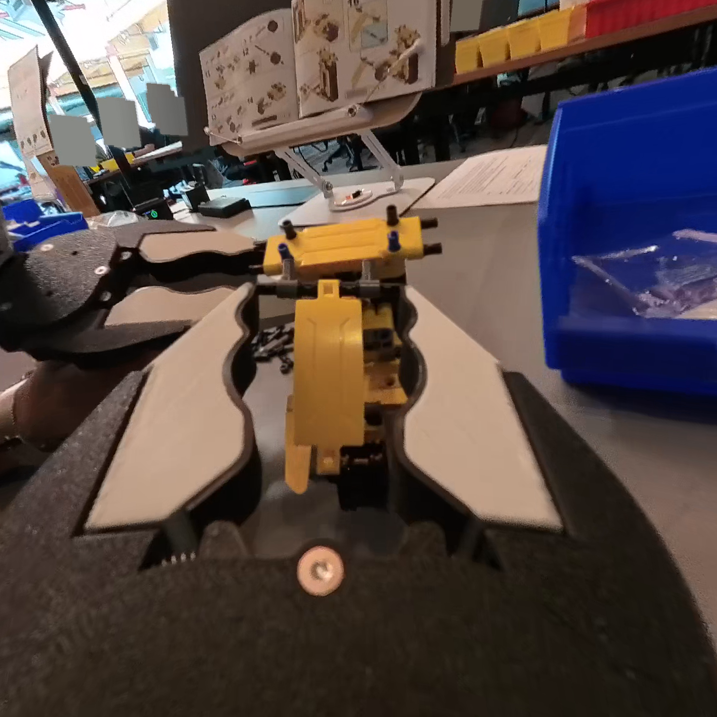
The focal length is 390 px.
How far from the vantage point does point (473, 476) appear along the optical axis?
73mm

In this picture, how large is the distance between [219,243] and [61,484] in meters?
0.16

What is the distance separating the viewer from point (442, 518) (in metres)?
0.07

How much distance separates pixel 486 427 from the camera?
3.24 inches

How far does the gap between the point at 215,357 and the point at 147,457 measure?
0.099 feet

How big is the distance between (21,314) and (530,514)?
212mm

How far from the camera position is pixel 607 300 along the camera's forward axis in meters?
0.28

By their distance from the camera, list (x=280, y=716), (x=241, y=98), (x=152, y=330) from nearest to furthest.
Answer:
(x=280, y=716), (x=152, y=330), (x=241, y=98)

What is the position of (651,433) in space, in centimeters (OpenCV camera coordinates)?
(13.9, 3.3, 20.3)

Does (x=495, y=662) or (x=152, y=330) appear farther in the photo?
(x=152, y=330)

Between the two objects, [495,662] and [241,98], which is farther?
[241,98]

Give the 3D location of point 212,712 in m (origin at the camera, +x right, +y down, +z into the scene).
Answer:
(-0.016, 0.037, 0.043)

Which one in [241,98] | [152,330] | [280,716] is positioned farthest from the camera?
[241,98]

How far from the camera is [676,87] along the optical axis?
0.32 m

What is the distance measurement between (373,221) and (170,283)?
11.8cm

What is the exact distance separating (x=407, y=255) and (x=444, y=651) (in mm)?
144

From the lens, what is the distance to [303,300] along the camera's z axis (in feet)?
0.46

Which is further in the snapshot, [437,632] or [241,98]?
[241,98]

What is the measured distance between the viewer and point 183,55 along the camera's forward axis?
0.54 meters

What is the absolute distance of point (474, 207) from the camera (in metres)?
0.48

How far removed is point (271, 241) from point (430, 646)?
171 mm

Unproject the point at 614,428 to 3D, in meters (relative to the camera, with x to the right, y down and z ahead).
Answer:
(0.126, 0.032, 0.209)

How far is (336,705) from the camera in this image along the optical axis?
45mm
